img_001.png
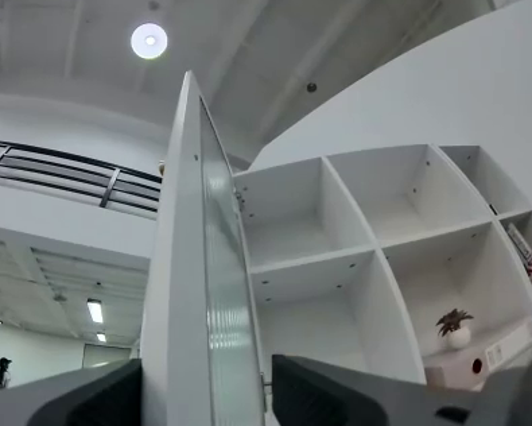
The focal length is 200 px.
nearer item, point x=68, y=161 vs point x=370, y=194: point x=370, y=194
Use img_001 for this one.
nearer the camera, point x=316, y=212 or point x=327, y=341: point x=327, y=341
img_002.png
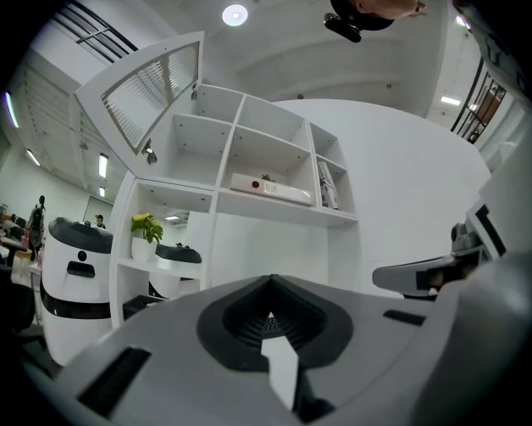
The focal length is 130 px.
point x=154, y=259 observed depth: 14 inches
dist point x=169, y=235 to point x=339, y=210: 237 inches
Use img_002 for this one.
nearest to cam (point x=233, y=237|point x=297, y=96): point x=233, y=237
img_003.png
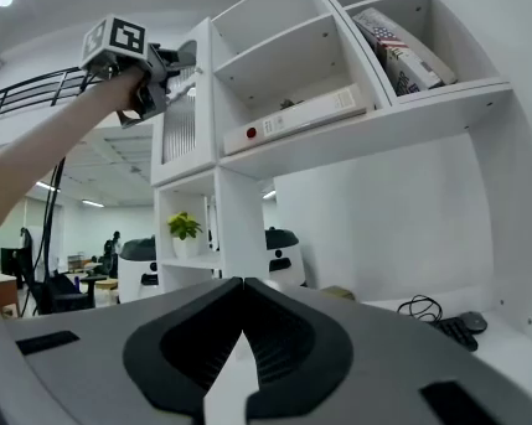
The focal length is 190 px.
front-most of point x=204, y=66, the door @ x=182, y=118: point x=204, y=66
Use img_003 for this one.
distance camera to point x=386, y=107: 11 inches
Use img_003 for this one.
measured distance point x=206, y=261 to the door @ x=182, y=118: 19 inches
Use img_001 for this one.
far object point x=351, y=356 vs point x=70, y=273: point x=70, y=273
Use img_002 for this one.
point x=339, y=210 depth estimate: 22 inches
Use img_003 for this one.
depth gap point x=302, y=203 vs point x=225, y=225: 41 inches
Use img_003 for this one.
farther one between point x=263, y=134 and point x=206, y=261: point x=206, y=261
